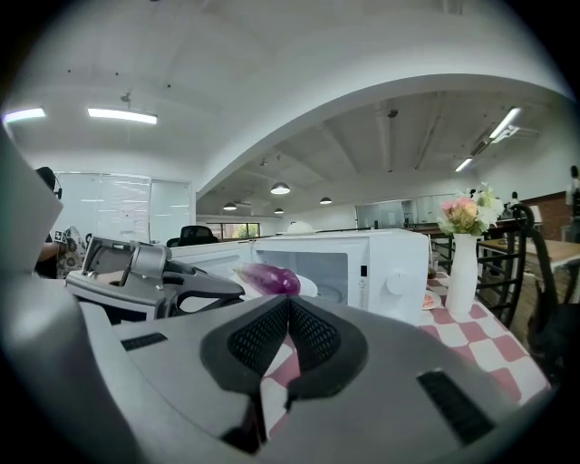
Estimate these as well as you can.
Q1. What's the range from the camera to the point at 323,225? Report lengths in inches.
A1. Around 212.0 inches.

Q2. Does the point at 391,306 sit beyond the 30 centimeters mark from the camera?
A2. no

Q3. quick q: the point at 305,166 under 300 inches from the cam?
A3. yes

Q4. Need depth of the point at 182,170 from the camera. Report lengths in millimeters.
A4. It's 2612 millimeters away.

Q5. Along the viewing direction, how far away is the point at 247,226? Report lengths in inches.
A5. Roughly 215.0 inches.

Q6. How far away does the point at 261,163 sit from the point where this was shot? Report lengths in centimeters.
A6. 353.4 centimeters, roughly.

